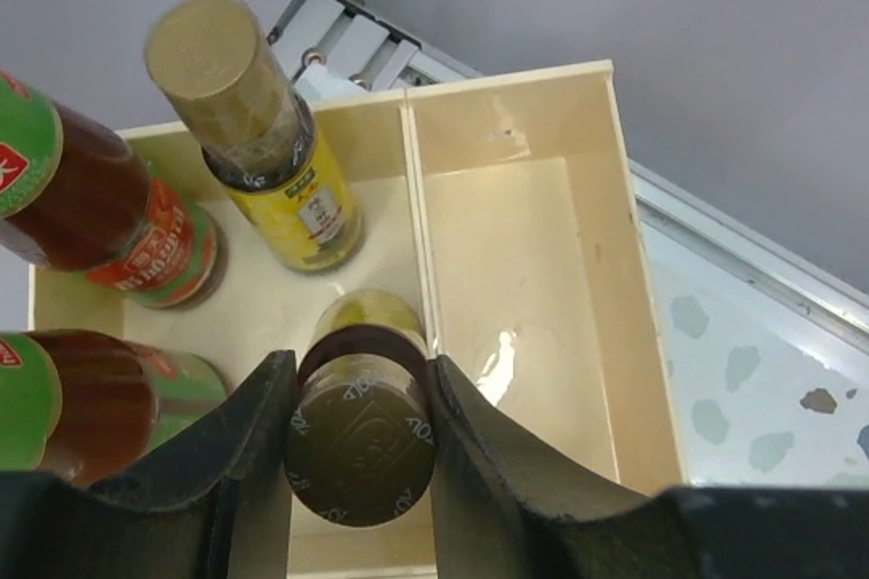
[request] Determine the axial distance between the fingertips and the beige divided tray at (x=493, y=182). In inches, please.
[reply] about 5.9in
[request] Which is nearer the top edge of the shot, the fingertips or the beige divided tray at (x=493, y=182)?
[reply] the beige divided tray at (x=493, y=182)
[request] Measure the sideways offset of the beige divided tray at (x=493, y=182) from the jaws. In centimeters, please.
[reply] right: 6.0cm
